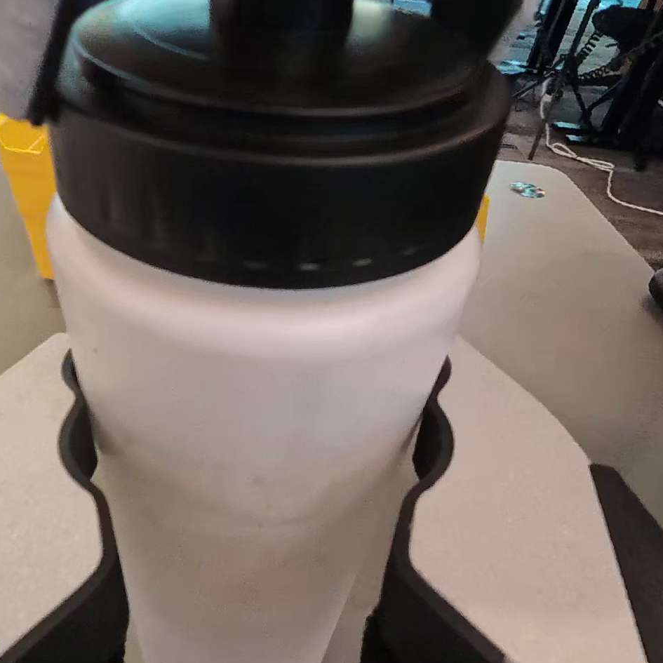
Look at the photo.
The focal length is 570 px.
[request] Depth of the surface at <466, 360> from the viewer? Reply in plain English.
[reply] In this image, the depth of the surface at <466, 360> is roughly 11.7 cm.
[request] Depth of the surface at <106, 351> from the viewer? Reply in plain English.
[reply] In this image, the depth of the surface at <106, 351> is roughly 8.1 cm.
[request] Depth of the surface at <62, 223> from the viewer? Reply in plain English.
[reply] In this image, the depth of the surface at <62, 223> is roughly 7.9 cm.
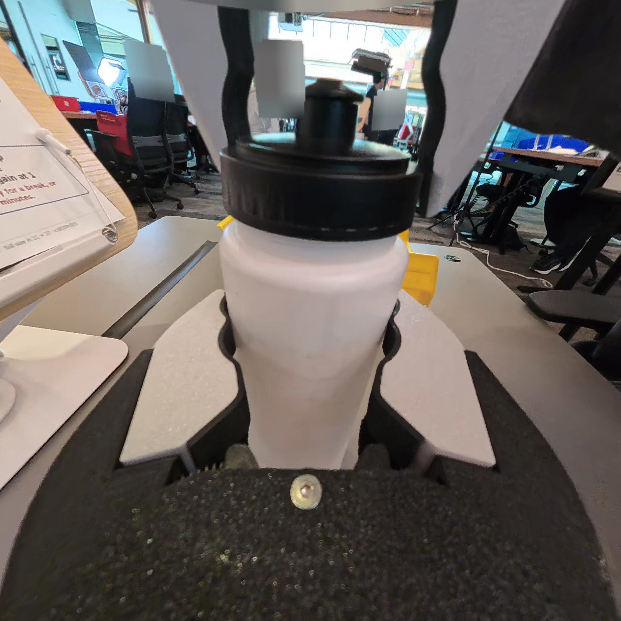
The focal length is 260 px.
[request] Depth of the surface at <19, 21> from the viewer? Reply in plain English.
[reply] In this image, the depth of the surface at <19, 21> is roughly 420.6 cm.
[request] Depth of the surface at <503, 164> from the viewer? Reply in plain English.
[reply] In this image, the depth of the surface at <503, 164> is roughly 236.2 cm.
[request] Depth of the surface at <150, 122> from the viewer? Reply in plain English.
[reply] In this image, the depth of the surface at <150, 122> is roughly 229.9 cm.
